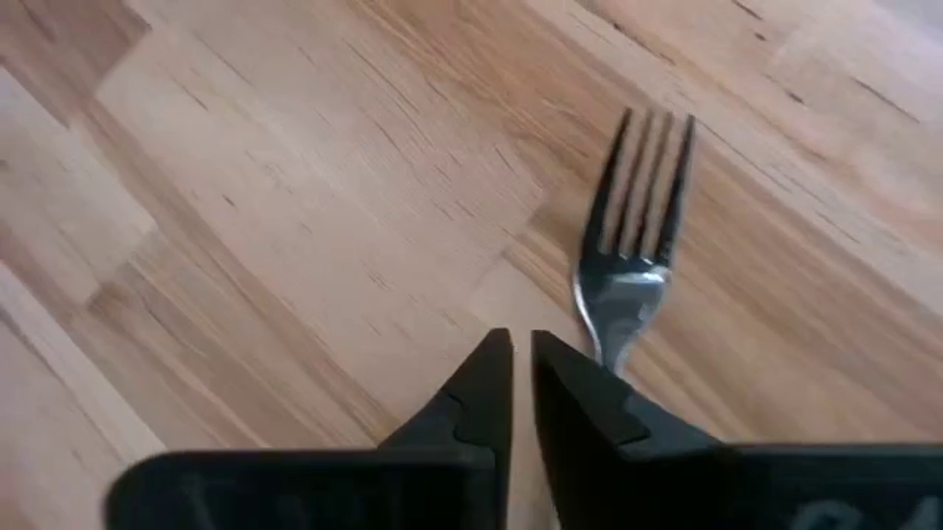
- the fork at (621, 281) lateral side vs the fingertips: right
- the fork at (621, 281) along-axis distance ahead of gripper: 21 millimetres
